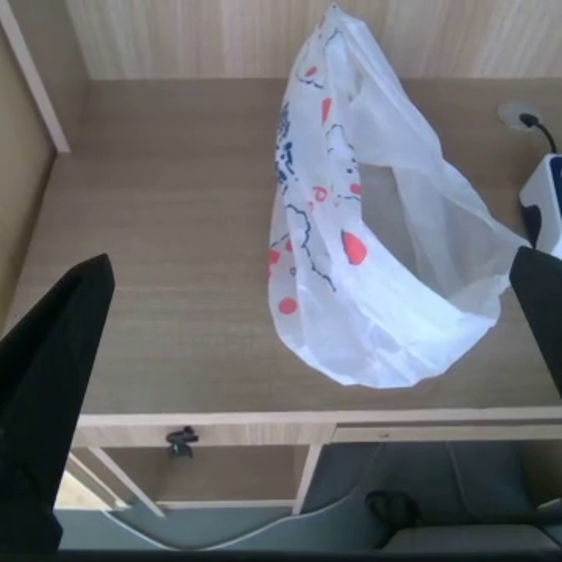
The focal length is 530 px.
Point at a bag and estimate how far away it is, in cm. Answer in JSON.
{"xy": [370, 267], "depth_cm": 40.1}
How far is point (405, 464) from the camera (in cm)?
113.9
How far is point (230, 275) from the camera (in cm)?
54.0
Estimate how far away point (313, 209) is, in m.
0.455
